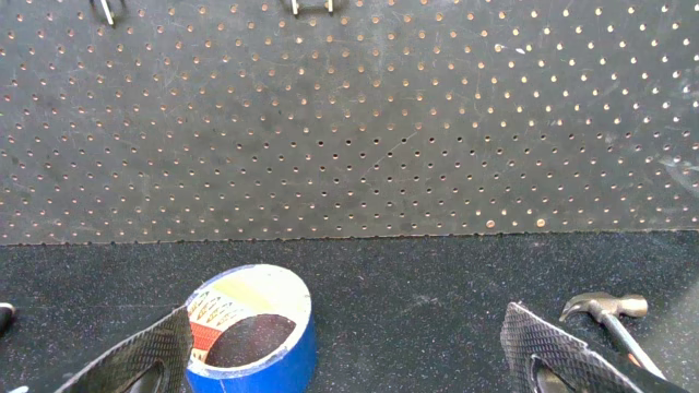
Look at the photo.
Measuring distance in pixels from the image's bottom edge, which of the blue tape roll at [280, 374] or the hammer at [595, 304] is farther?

The hammer.

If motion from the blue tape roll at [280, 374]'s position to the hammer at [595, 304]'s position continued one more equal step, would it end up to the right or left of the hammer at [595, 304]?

Right.

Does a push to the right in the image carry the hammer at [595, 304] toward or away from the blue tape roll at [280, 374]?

Away from.

